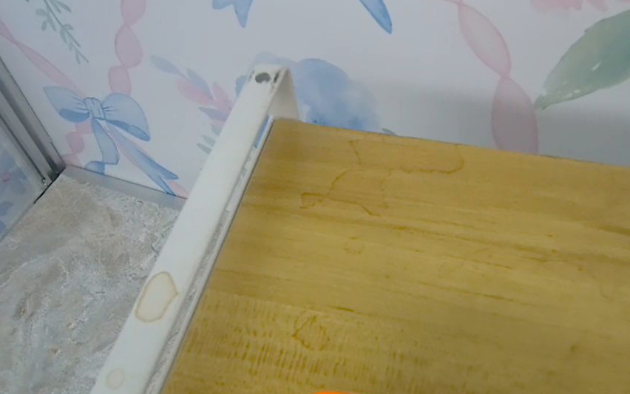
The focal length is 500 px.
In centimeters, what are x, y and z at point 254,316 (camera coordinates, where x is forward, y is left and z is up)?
(14.6, 1.8, -3.4)

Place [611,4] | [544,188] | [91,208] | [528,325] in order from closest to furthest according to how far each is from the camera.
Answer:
[528,325], [544,188], [611,4], [91,208]

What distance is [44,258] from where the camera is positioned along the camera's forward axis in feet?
1.964

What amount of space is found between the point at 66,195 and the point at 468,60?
1.728ft

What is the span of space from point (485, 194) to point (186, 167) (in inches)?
19.74

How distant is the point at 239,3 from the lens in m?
0.432

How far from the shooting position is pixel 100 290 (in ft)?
1.851

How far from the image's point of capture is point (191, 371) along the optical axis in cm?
13.7

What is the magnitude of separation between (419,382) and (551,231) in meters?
0.067

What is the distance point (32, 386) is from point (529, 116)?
520 millimetres

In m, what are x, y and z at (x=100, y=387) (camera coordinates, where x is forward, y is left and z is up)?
(0.110, 0.047, -0.040)

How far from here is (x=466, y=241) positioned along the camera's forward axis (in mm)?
157

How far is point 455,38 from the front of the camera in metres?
0.377

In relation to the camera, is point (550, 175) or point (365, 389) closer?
point (365, 389)

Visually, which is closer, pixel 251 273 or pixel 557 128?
pixel 251 273

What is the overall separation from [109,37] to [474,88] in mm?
358

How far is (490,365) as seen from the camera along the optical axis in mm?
131

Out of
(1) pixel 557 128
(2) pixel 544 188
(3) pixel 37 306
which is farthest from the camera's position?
(3) pixel 37 306

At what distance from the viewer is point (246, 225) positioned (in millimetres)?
169

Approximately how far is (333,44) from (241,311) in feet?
1.036

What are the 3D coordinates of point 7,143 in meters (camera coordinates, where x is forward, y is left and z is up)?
(0.676, 0.399, 0.063)

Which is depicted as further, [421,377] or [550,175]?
[550,175]

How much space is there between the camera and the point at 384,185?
17.5cm
